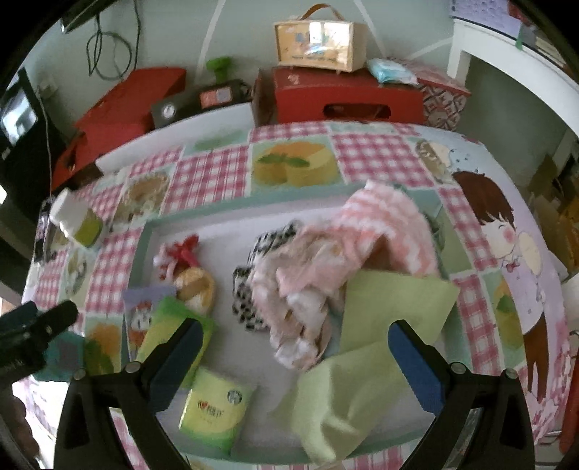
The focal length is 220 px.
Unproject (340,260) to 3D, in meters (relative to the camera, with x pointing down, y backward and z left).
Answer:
(0.003, -0.144, -0.031)

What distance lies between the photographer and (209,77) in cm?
46.3

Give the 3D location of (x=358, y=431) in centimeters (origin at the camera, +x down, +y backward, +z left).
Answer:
(11.4, -10.6, -4.2)

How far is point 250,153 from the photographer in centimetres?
29.0

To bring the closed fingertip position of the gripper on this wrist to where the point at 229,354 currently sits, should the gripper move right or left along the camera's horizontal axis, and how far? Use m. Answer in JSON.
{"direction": "left", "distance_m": 0.054}

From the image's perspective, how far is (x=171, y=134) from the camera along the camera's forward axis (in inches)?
13.29

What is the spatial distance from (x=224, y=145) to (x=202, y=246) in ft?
0.608

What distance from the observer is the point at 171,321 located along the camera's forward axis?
0.458 feet

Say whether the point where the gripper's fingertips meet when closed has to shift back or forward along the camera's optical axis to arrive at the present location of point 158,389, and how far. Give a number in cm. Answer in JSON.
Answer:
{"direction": "back", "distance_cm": 7.1}

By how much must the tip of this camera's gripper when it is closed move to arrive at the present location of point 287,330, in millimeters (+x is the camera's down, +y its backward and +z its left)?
(10, -3, 5)

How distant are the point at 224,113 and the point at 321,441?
460mm

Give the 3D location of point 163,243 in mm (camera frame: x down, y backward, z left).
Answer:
(-14, -226, 150)

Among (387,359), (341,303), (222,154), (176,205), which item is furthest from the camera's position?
(222,154)

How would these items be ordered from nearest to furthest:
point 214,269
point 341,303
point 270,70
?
point 341,303 → point 214,269 → point 270,70

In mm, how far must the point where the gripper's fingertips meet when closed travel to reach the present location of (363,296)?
55

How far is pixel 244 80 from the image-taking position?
0.487m

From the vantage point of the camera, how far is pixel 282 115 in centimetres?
36.8

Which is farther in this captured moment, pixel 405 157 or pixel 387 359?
pixel 405 157

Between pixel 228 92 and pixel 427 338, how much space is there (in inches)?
17.75

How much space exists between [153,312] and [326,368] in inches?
5.73

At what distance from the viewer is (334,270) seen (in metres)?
0.137

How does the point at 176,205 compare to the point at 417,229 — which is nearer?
the point at 417,229

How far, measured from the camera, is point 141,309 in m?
0.157

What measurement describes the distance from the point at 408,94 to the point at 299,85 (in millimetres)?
238

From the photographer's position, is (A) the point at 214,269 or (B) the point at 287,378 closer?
(B) the point at 287,378

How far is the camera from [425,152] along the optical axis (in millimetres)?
273

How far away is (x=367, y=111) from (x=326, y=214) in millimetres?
315
